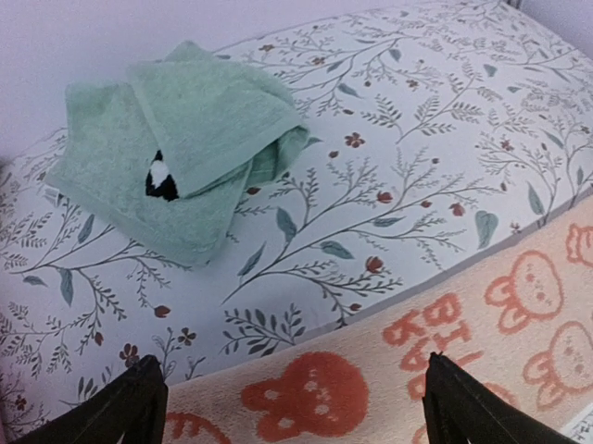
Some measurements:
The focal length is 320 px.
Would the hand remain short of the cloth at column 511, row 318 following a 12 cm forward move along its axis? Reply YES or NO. NO.
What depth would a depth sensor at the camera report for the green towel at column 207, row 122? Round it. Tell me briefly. Close to 23 cm.
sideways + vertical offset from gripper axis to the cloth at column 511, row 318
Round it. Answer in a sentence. Move 14 cm right and 4 cm down.
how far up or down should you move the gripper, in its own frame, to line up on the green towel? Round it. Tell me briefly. 5 cm up.
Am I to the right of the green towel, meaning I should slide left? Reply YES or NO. YES.
